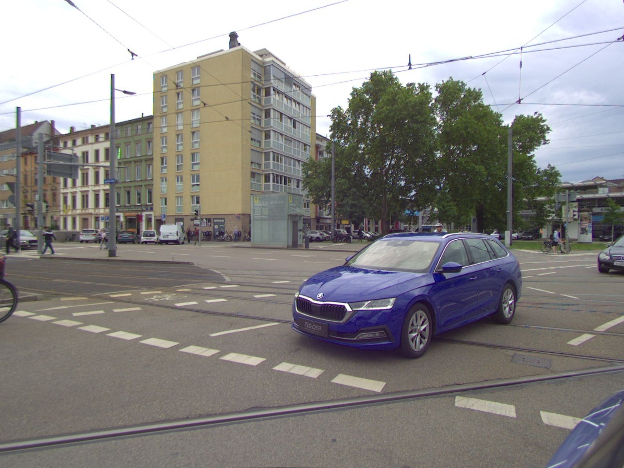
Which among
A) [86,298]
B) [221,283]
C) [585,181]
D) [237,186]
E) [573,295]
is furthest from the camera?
[585,181]

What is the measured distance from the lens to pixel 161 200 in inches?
2052

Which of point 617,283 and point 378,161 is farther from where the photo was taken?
point 378,161

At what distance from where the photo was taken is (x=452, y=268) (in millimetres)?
5271

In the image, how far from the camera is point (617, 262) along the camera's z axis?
14.1 m

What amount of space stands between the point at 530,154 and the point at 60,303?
51975mm

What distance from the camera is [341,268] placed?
5.83 meters

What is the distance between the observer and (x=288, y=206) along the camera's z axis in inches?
1183

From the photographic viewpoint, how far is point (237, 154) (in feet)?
151

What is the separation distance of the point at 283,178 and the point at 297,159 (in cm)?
541

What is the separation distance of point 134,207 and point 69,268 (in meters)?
42.7

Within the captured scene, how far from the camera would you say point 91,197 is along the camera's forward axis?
59.1 meters

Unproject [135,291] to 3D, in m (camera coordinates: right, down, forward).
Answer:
(-4.44, 1.38, 9.44)

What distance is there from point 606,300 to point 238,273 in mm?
10193

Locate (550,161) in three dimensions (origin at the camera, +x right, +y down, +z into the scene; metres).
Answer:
(32.09, -9.39, 54.73)

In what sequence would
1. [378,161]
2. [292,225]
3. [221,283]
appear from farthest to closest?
[378,161] → [292,225] → [221,283]

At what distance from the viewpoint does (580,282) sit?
11941 millimetres

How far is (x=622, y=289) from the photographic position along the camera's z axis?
10.4m

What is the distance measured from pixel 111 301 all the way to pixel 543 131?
2333 inches

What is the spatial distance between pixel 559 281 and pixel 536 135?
47643mm

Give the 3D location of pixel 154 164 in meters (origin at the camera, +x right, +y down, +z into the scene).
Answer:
(-22.08, -9.37, 52.46)

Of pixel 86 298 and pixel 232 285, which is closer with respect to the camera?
pixel 86 298

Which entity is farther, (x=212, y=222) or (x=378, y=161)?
(x=212, y=222)
